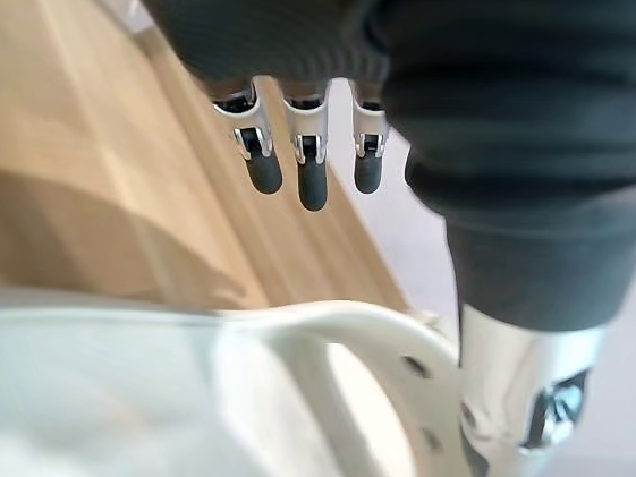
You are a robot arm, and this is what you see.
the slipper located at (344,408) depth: 16.5 centimeters.
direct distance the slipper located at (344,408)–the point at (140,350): 10.4 centimeters.
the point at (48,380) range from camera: 8.9 centimeters.
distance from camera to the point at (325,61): 6.9 centimeters.
